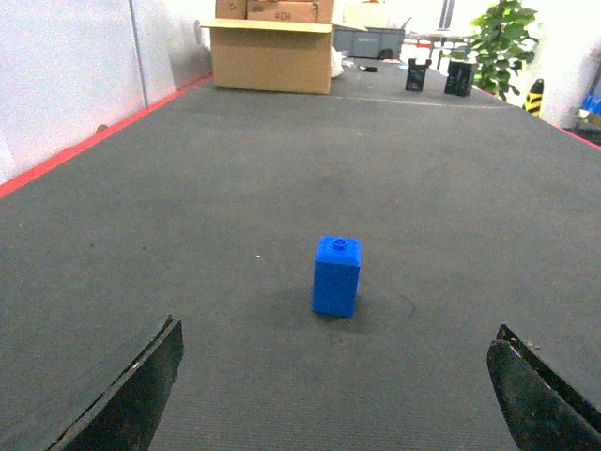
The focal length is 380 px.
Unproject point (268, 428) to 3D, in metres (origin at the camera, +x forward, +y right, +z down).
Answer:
(0.290, -0.032, 0.149)

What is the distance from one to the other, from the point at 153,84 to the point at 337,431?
124.9cm

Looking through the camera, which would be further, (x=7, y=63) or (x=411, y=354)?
(x=7, y=63)

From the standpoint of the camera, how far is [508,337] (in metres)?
0.097

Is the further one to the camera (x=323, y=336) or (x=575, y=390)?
(x=323, y=336)

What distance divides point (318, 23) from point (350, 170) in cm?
86.7

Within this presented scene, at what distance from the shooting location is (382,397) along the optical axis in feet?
1.041

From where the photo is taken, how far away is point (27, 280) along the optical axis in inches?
16.76

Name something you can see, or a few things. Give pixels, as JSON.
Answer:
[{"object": "open cardboard box", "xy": [273, 55]}]

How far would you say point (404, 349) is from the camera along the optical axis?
0.362 meters

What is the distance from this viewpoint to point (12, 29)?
0.660 m

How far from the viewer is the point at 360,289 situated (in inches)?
17.17

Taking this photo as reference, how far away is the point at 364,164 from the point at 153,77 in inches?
32.69

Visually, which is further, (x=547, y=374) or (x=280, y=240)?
(x=280, y=240)

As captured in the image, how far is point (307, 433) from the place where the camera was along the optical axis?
0.289 m

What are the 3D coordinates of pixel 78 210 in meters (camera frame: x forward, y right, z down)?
(0.571, -0.351, -0.038)

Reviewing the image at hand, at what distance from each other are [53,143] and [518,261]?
2.898 feet

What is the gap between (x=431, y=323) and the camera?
394 millimetres
